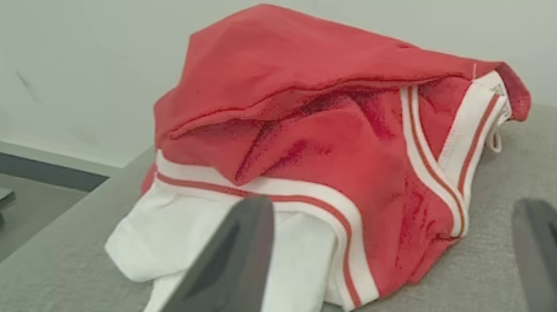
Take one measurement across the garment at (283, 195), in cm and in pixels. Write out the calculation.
Physical size ≈ 15.4 cm
Edges: (154, 163), (457, 239)
Size in the image = √((457 − 154)² + (239 − 163)²) = 312 px
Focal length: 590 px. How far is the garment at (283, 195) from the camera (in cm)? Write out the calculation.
Distance from the camera = focal length × physical size / size in the image = 590 × 15.4 / 312 = 29.1 cm
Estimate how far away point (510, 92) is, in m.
0.385
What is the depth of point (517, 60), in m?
0.658
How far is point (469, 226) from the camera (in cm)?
32.7
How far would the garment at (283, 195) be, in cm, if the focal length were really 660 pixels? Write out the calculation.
Distance from the camera = focal length × physical size / size in the image = 660 × 15.4 / 312 = 32.6 cm
